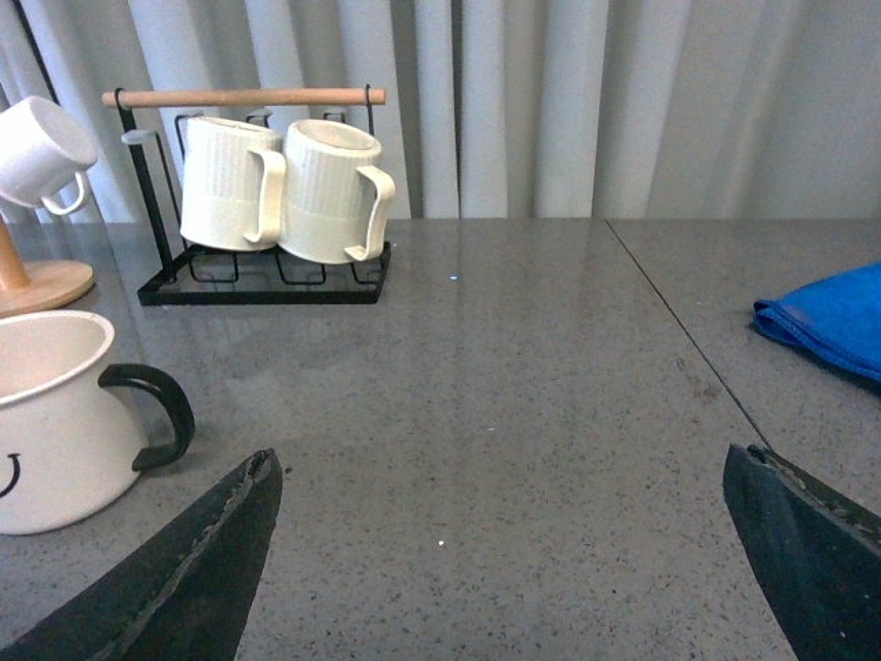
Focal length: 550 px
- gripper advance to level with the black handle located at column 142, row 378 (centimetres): 15.5
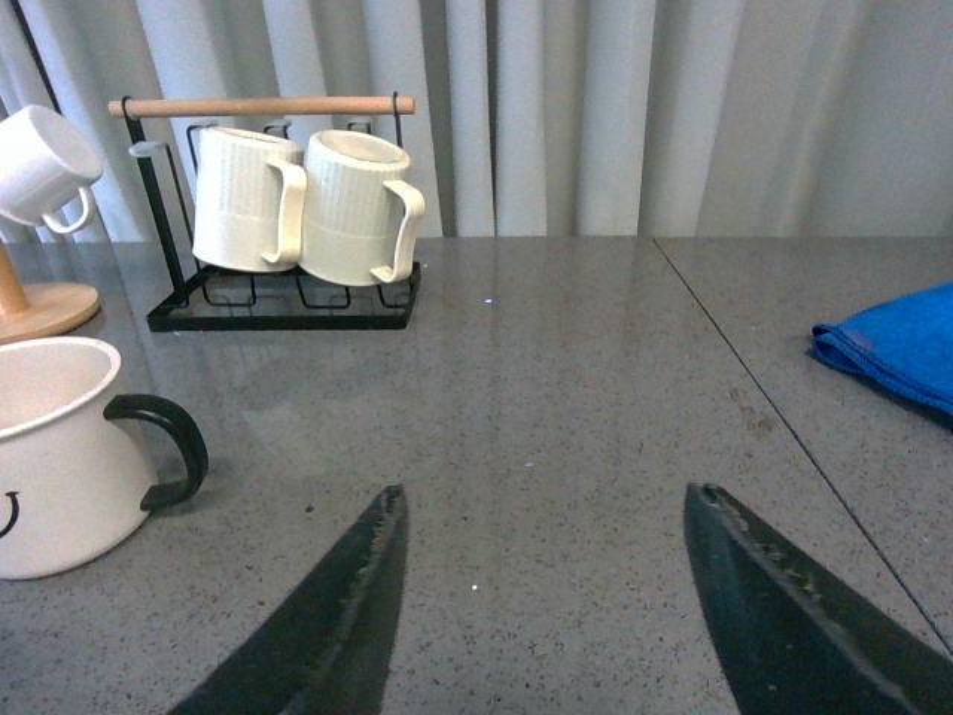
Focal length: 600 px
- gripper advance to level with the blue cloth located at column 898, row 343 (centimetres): 30.6
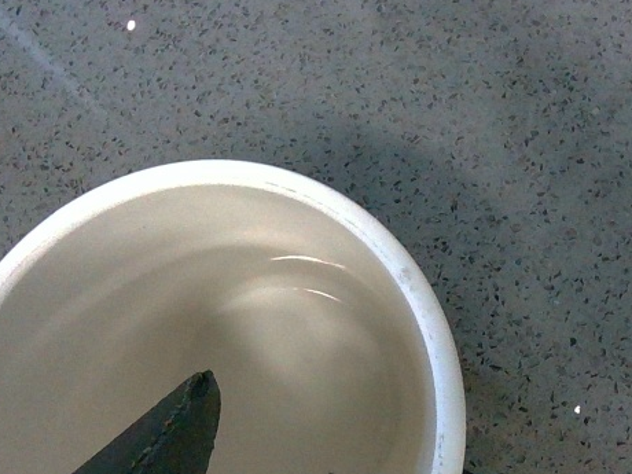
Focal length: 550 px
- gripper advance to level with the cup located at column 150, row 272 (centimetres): 3.6
